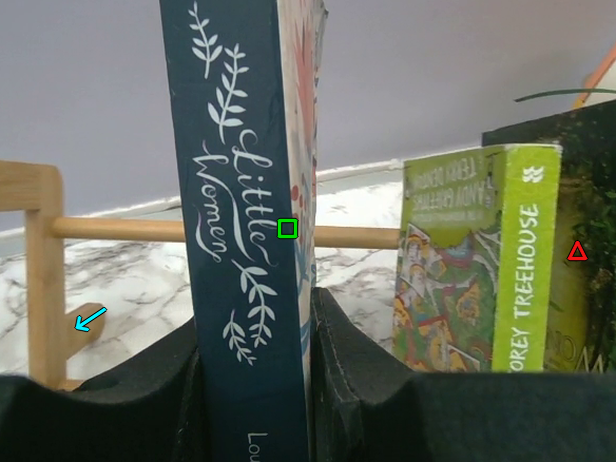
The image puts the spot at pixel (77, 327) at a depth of 35.0 centimetres.
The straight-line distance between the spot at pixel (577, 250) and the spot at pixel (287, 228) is 18.3 centimetres.
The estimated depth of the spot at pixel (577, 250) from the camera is 21.3 centimetres.
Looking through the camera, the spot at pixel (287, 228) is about 8.2 centimetres away.
